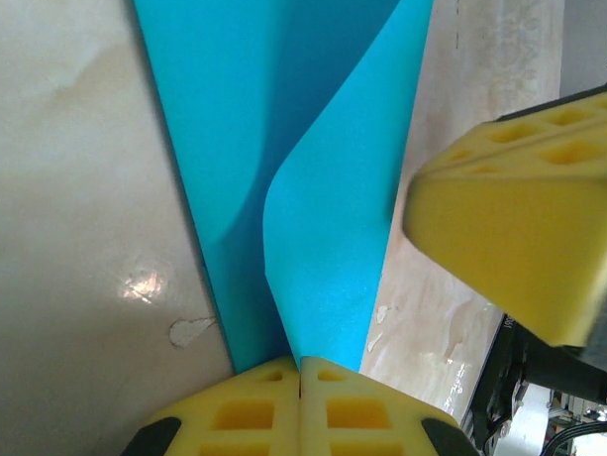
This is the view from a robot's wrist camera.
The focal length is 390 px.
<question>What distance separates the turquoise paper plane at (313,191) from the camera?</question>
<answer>About 8 centimetres.</answer>
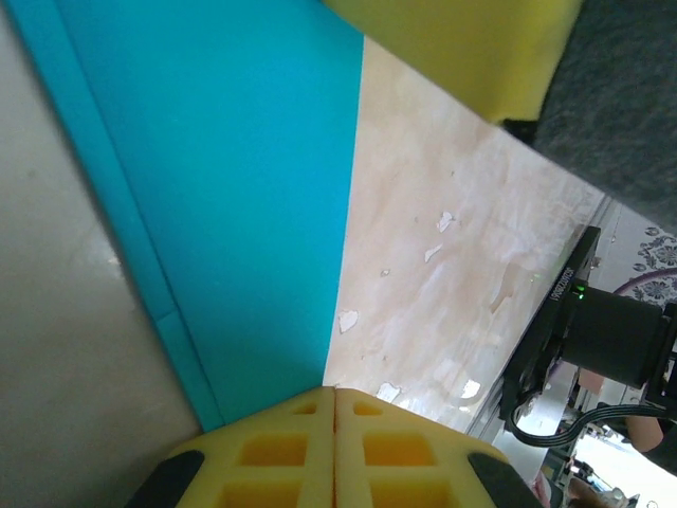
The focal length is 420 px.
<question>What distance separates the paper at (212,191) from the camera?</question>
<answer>About 6 centimetres.</answer>
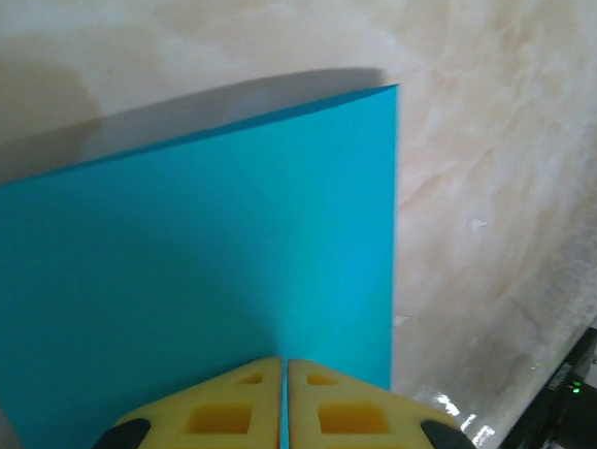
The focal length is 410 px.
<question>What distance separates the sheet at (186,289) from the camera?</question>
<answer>About 8 centimetres.</answer>
